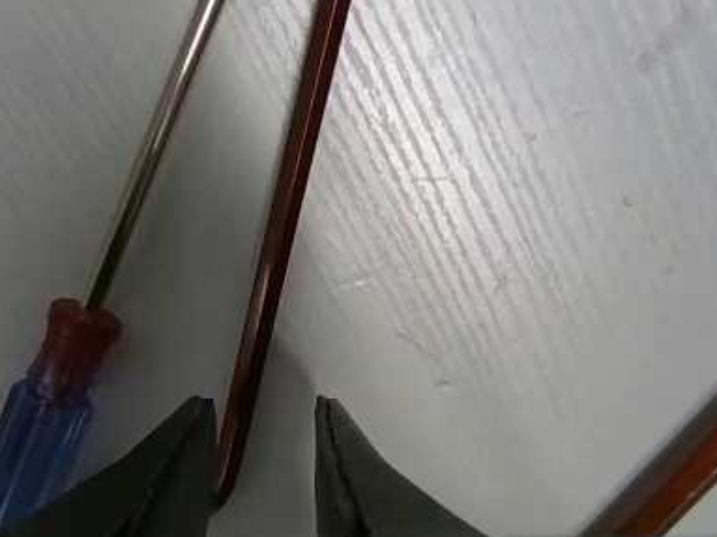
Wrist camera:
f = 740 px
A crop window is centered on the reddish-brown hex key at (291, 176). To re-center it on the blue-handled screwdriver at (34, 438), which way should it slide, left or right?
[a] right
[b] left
[b]

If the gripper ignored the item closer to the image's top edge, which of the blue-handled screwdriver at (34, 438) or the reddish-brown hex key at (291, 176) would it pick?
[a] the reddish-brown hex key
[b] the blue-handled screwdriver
[b]

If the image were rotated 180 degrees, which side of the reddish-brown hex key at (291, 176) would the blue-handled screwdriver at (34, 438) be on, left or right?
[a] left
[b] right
[b]

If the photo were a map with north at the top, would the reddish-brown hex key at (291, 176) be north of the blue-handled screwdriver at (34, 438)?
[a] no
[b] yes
[b]

